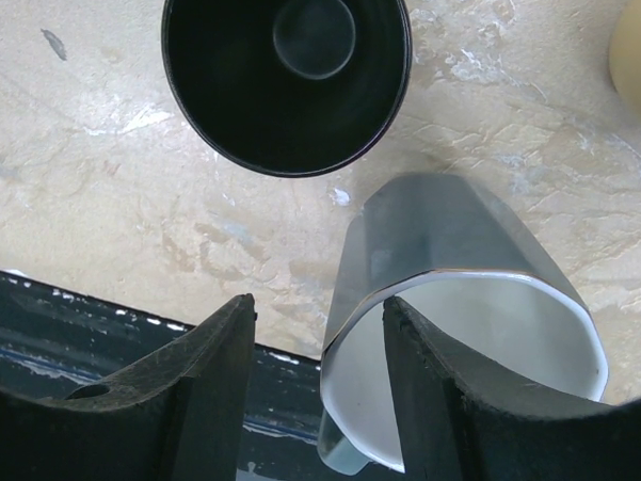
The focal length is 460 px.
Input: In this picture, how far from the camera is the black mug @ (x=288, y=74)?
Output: about 19.9 cm
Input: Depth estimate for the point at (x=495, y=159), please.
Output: about 21.6 cm
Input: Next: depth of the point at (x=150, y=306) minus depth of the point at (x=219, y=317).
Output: about 16.0 cm
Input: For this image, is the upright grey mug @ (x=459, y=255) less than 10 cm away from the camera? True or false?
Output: false
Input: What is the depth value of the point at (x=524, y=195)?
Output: about 22.3 cm
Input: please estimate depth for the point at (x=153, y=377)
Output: about 8.1 cm
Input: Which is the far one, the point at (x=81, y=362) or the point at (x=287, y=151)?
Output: the point at (x=81, y=362)
